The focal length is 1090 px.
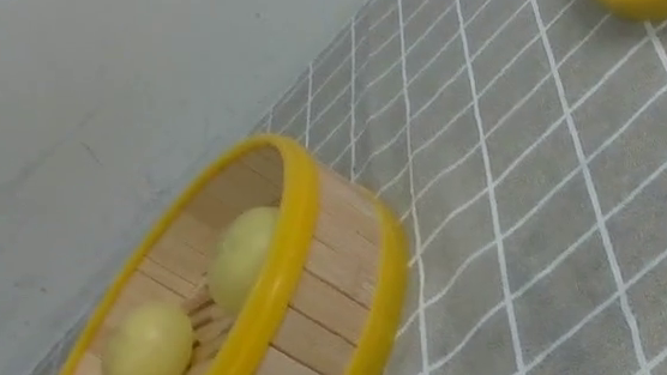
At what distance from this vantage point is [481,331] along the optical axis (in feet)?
1.400

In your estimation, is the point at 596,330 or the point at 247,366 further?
the point at 247,366

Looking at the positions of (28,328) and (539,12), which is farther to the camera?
(28,328)

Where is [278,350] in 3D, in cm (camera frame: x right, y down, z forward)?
(-2.3, 6.8, 45.6)

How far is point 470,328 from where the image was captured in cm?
43.3

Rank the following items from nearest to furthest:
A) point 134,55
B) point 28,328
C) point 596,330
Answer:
point 596,330 < point 134,55 < point 28,328

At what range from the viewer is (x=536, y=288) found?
1.345 ft

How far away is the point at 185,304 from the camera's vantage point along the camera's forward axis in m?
0.649

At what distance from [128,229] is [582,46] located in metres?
0.554

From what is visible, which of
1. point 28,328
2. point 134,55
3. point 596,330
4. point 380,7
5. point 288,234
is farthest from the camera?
point 28,328

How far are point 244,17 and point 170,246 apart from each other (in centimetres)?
25.9

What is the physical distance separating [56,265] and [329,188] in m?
0.526

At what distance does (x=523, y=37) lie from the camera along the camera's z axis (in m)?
0.551

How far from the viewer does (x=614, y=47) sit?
46.6cm

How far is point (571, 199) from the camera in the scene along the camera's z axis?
1.399 ft

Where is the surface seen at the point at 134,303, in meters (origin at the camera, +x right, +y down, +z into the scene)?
(-0.113, 0.067, 0.644)

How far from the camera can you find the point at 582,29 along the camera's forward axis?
1.646 ft

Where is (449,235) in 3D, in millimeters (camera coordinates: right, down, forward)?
(53, 22, 496)

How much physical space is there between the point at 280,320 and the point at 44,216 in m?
0.539

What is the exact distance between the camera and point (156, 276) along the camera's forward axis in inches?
25.49

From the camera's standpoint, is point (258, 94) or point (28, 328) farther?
point (28, 328)

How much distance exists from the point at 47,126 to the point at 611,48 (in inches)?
21.87

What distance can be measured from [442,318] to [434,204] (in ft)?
0.270
